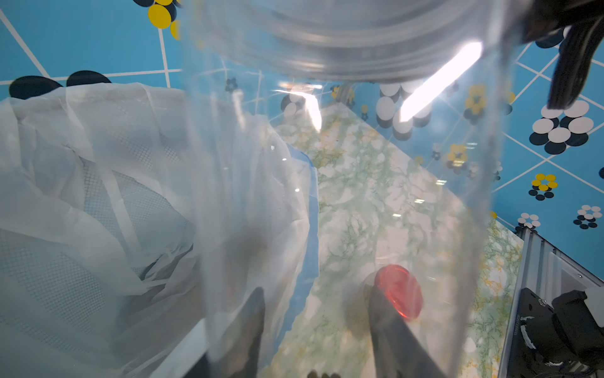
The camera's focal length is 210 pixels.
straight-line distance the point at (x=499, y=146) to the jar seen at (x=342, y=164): 41.0cm
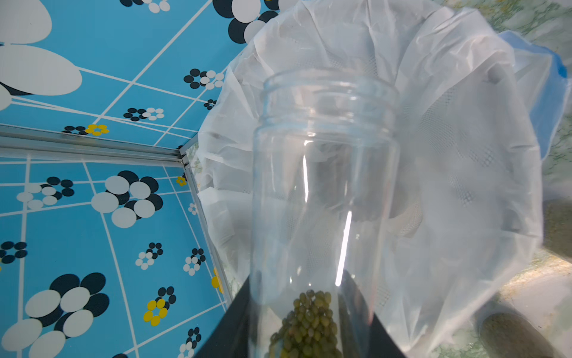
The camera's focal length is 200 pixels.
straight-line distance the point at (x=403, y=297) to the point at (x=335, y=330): 8.8cm
